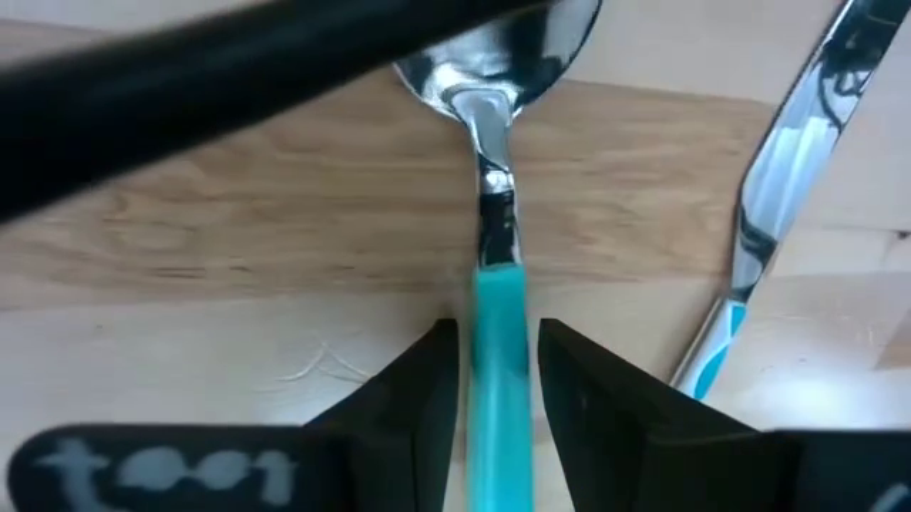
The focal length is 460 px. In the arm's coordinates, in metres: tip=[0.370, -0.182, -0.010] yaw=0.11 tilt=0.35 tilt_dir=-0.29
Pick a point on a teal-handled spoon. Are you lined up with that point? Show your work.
Teal-handled spoon: pixel (494, 327)
Going straight down, the gripper lands at: (502, 341)
Gap right in the image ≈ -0.003 m
Gap up in the image ≈ 0.006 m
Image right, in the arm's axes = (cos(yaw), sin(yaw)) = (cos(0.11), sin(0.11)) = (0.994, 0.110)
Image up, in the arm's axes = (-sin(yaw), cos(yaw)) = (-0.110, 0.994)
Move = gap right × image right + gap up × image up = -0.003 × (0.994, 0.110) + 0.006 × (-0.110, 0.994) = (-0.004, 0.006) m
Target = tip + move = (0.370, -0.182) + (-0.004, 0.006) = (0.366, -0.176) m
Length of the move = √((-0.004)² + 0.006²) = 0.007 m
Lined up (within 0.02 m)? 0.007 < 0.02, so yes
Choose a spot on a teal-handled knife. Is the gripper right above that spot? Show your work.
Teal-handled knife: pixel (776, 201)
Going straight down, the gripper lands at: (502, 341)
Gap right in the image ≈ 0.075 m
Gap up in the image ≈ 0.026 m
Image right, in the arm's axes = (cos(yaw), sin(yaw)) = (cos(0.11), sin(0.11)) = (0.994, 0.110)
Image up, in the arm's axes = (-sin(yaw), cos(yaw)) = (-0.110, 0.994)
Move = gap right × image right + gap up × image up = 0.075 × (0.994, 0.110) + 0.026 × (-0.110, 0.994) = (0.072, 0.034) m
Target = tip + move = (0.370, -0.182) + (0.072, 0.034) = (0.442, -0.148) m
Length of the move = √(0.072² + 0.034²) = 0.080 m
Lined up (within 0.02 m)? 0.080 ≥ 0.02, so no
